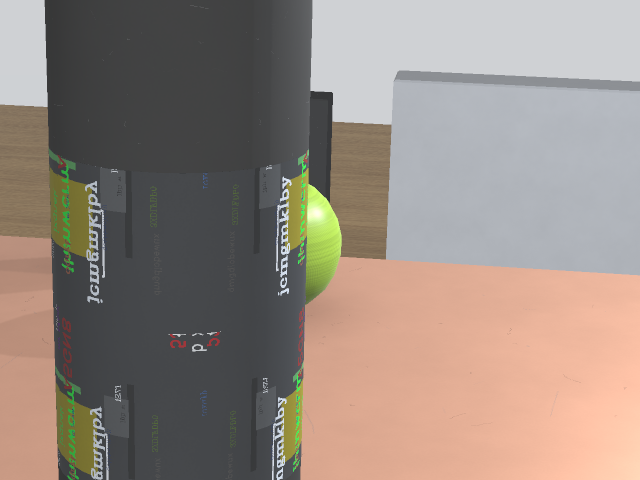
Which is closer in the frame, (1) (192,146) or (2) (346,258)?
(1) (192,146)

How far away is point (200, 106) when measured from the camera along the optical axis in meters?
0.42

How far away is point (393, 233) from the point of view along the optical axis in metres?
2.73

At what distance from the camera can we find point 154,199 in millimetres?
430

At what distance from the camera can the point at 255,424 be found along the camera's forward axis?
463 millimetres

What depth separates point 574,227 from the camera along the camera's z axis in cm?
268.1

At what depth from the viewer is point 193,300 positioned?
0.44 metres

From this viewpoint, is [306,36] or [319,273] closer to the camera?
[306,36]

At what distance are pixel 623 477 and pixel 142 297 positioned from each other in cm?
24.7

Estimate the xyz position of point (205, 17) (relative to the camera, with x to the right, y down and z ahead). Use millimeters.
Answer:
(-34, -67, 415)

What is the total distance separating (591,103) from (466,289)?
6.122 feet

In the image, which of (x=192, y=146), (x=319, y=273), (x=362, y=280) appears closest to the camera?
(x=192, y=146)

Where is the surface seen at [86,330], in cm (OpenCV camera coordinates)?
(-7.7, 3.0, 45.2)

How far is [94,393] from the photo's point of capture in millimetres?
456

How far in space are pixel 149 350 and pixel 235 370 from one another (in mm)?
29

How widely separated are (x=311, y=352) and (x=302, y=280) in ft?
0.80

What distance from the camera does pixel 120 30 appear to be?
41.7 centimetres

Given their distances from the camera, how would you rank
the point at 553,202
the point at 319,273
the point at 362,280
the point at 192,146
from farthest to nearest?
the point at 553,202, the point at 362,280, the point at 319,273, the point at 192,146

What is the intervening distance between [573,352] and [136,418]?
0.33m

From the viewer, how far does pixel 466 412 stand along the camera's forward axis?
0.64 metres

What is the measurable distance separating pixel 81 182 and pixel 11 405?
0.750 ft

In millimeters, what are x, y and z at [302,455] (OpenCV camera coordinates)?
(-8, 93, 593)
